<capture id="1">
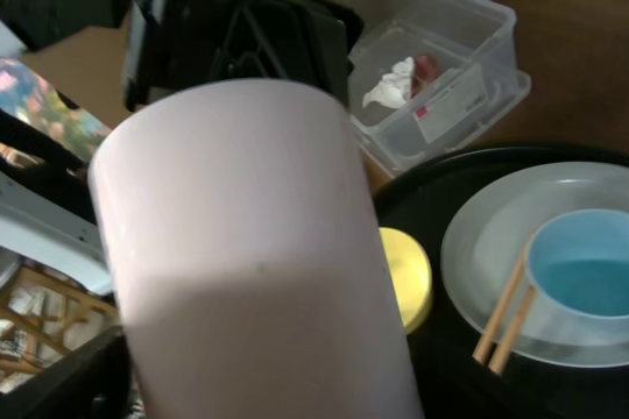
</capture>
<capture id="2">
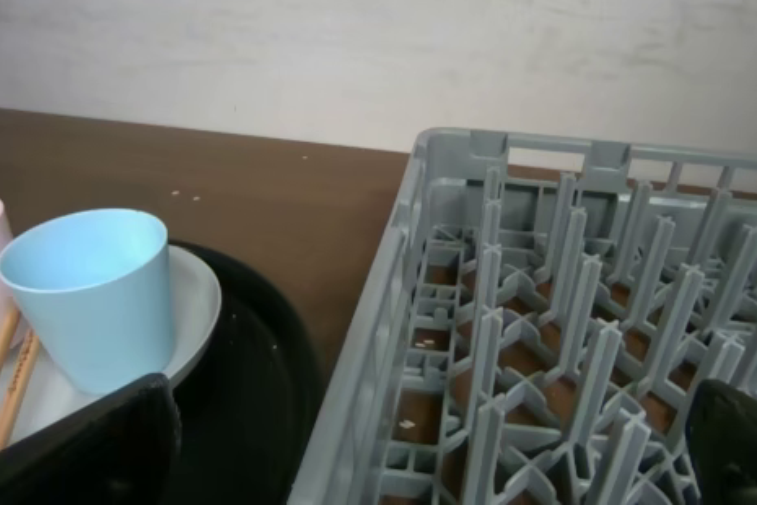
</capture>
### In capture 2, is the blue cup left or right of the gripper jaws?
Left.

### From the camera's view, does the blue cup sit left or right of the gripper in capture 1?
Right.

